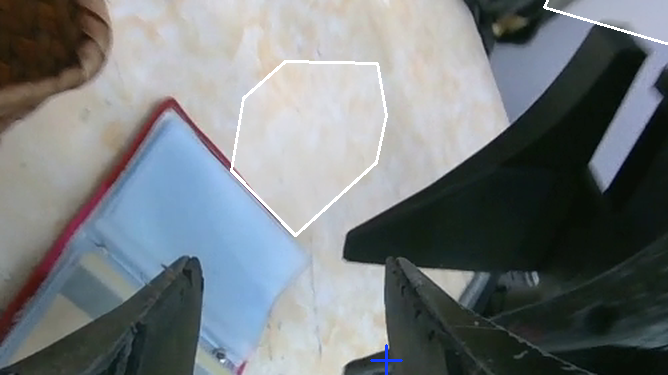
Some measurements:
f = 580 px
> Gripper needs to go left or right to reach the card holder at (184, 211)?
To center on the card holder at (184, 211), the arm must translate left.
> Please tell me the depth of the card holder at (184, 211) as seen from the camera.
The range from the camera to the card holder at (184, 211) is 243 mm.
